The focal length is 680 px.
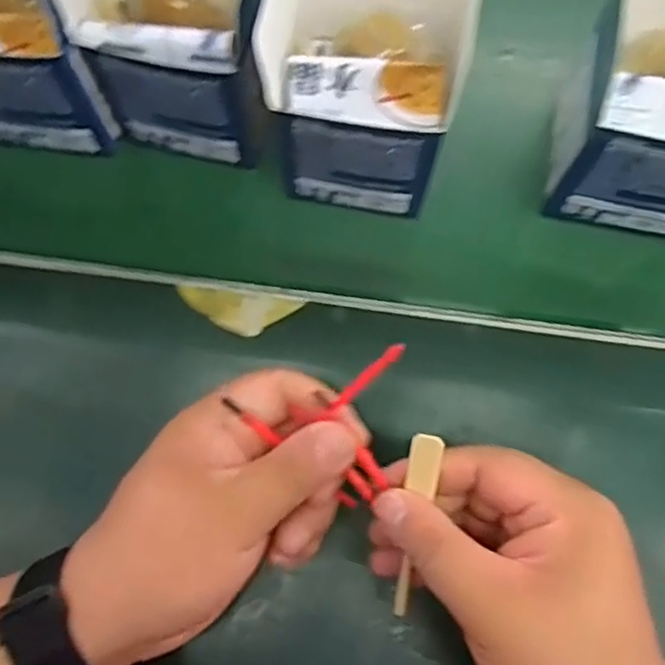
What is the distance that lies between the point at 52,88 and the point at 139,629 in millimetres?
262

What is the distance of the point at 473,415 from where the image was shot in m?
0.370

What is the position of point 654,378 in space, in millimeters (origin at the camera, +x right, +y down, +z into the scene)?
(173, 24, 367)

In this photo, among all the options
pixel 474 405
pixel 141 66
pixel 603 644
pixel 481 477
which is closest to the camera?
pixel 603 644

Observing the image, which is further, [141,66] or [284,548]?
[141,66]

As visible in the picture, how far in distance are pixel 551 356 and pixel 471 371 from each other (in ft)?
0.142

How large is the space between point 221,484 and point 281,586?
0.358ft

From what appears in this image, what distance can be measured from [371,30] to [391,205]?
0.317ft

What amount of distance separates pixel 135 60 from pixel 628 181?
0.254 meters

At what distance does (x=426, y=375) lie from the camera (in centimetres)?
37.9

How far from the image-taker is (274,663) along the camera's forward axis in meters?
0.337

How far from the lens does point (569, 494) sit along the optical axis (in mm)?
263

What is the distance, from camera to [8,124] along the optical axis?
379mm

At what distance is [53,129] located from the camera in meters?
0.381

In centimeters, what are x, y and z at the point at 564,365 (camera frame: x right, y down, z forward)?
(12.5, 1.7, 36.6)

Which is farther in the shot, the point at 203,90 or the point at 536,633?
the point at 203,90

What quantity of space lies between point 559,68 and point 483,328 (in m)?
0.180

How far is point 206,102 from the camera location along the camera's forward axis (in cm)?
34.5

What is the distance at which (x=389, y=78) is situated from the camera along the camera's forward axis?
314mm

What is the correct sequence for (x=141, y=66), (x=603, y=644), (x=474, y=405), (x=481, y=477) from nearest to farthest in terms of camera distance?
(x=603, y=644) < (x=481, y=477) < (x=141, y=66) < (x=474, y=405)

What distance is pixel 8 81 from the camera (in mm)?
345

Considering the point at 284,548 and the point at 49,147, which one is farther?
the point at 49,147

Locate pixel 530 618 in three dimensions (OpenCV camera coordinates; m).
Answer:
(0.072, 0.103, 0.250)
